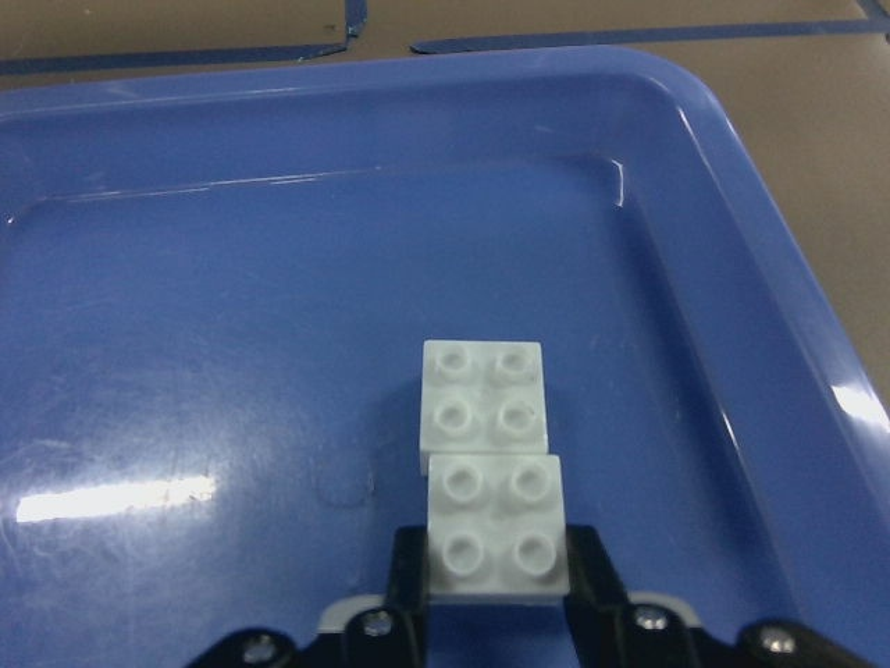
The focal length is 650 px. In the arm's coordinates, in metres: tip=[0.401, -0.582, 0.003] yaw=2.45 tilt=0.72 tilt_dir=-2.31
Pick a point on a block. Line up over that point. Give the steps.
Block: pixel (495, 525)
Spot straight below the gripper: (495, 567)
Error right in the picture ≈ -0.002 m
Error up in the picture ≈ 0.004 m
Picture right, in the arm's axes = (cos(yaw), sin(yaw)) = (cos(2.45), sin(2.45)) = (-0.770, 0.638)
Picture up, in the arm's axes = (-sin(yaw), cos(yaw)) = (-0.638, -0.770)
Move = error right × picture right + error up × picture up = -0.002 × (-0.770, 0.638) + 0.004 × (-0.638, -0.770) = (-0.001, -0.004) m
Goal = tip + move = (0.401, -0.582) + (-0.001, -0.004) = (0.400, -0.586) m
Distance to move = √((-0.001)² + (-0.004)²) = 0.004 m
Lined up before moving (within 0.02 m)? 0.004 < 0.02, so yes
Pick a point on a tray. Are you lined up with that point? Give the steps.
Tray: pixel (237, 249)
Spot straight below the gripper: (495, 567)
Error right in the picture ≈ -0.080 m
Error up in the picture ≈ 0.104 m
Picture right, in the arm's axes = (cos(yaw), sin(yaw)) = (cos(2.45), sin(2.45)) = (-0.770, 0.638)
Picture up, in the arm's axes = (-sin(yaw), cos(yaw)) = (-0.638, -0.770)
Move = error right × picture right + error up × picture up = -0.080 × (-0.770, 0.638) + 0.104 × (-0.638, -0.770) = (-0.005, -0.131) m
Goal = tip + move = (0.401, -0.582) + (-0.005, -0.131) = (0.396, -0.713) m
Distance to move = √((-0.005)² + (-0.131)²) = 0.131 m
Lined up (within 0.02 m)? 0.131 ≥ 0.02, so no
